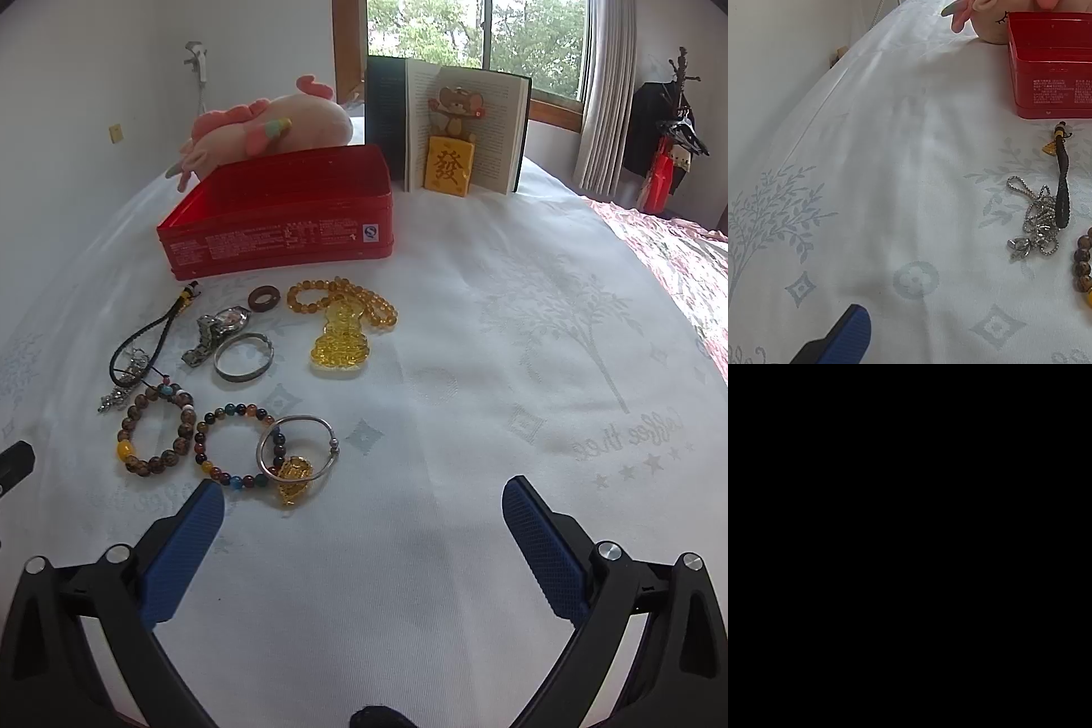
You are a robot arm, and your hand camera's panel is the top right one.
Which is closer to the camera if you compare the white patterned bedspread at x=897, y=193 and pixel x=1060, y=324? pixel x=1060, y=324
camera distance: pixel x=921, y=173 less than pixel x=1044, y=270? Answer yes or no. no
Now determine: pixel x=777, y=232 or pixel x=795, y=182, which is farther from the camera? pixel x=795, y=182
which is deeper pixel x=1007, y=128 or pixel x=843, y=138 pixel x=843, y=138
Report the point-to-point distance between pixel x=1044, y=270 and the white patterned bedspread at x=897, y=193. Say it as you would aloud. fifteen centimetres
Quick check: how far is pixel x=921, y=173 from pixel x=795, y=182? Say it as you would aloud. sixteen centimetres
